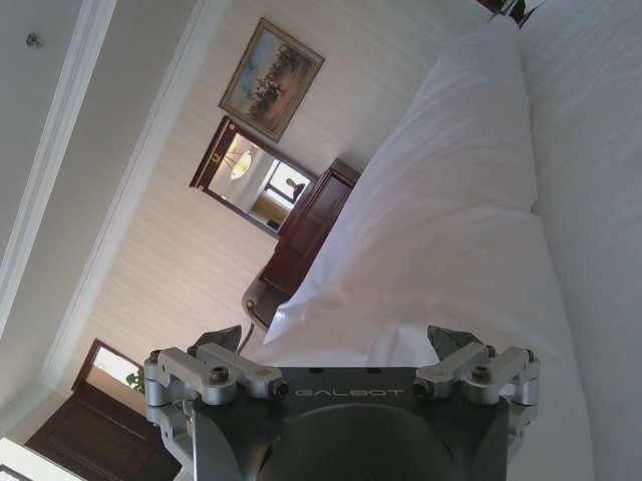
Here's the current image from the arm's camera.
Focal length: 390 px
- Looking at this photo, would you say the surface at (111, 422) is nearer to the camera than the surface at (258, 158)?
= no
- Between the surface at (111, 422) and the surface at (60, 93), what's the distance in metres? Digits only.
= 3.91
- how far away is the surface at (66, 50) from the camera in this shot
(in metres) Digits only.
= 2.37
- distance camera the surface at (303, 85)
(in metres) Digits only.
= 3.25
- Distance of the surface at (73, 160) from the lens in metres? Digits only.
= 2.86
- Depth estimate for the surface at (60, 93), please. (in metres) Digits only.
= 2.50
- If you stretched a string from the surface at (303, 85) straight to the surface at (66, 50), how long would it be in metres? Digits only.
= 1.67
